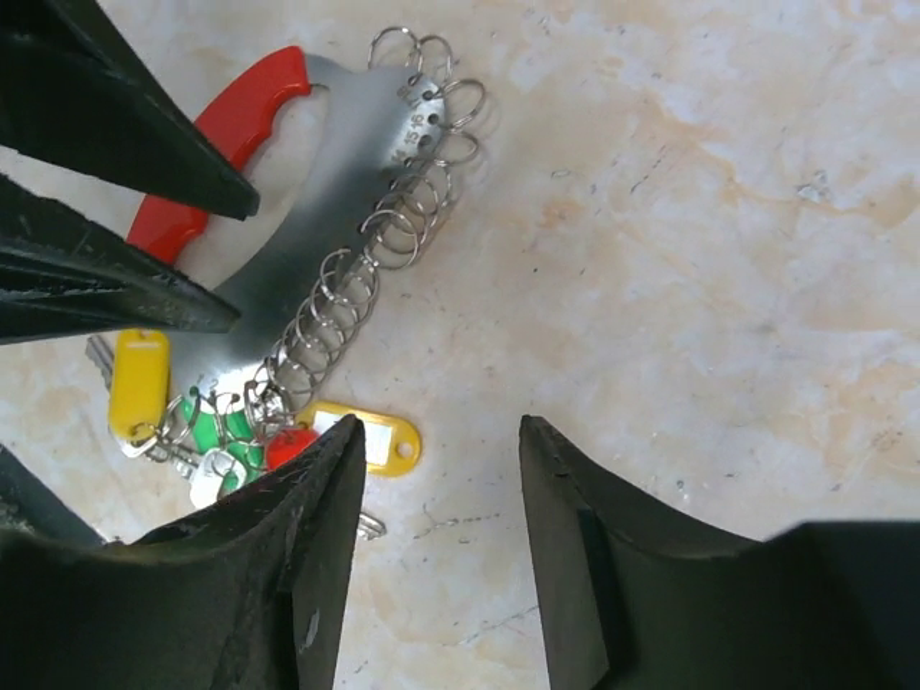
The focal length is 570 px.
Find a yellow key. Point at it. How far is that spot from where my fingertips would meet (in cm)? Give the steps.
Where the fingertips would meet: at (445, 426), depth ≈ 14.9 cm
Yellow key: at (138, 394), depth ≈ 21.7 cm
Forward = object depth − fingertip depth = 21.7 − 14.9 = 6.8 cm
Right of the fingertips ≈ -12.1 cm
Down from the fingertips ≈ -0.3 cm
Total distance = √(forward² + right² + down²) = √(6.8² + (-12.1)² + (-0.3)²) = 13.9 cm
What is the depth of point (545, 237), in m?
0.205
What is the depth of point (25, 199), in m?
0.115
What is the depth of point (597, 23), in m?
0.207
